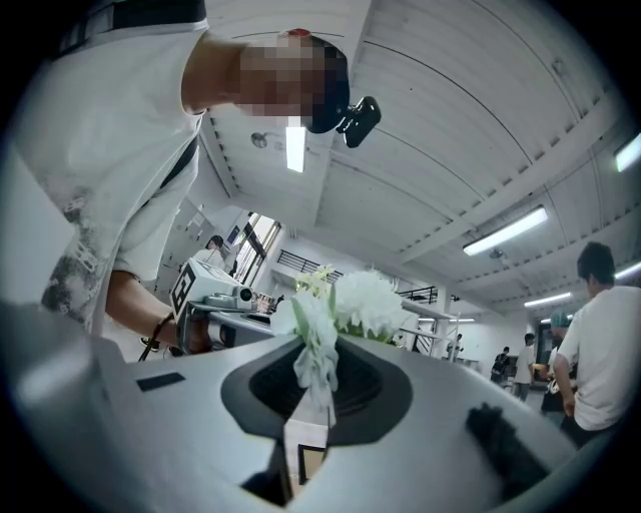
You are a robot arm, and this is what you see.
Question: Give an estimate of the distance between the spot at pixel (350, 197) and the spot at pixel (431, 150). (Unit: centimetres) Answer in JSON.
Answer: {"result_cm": 130}

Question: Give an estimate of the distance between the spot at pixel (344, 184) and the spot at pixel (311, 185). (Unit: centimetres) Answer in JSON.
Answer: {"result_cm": 54}

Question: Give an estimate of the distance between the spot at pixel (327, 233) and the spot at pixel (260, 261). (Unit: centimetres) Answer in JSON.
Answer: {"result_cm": 490}

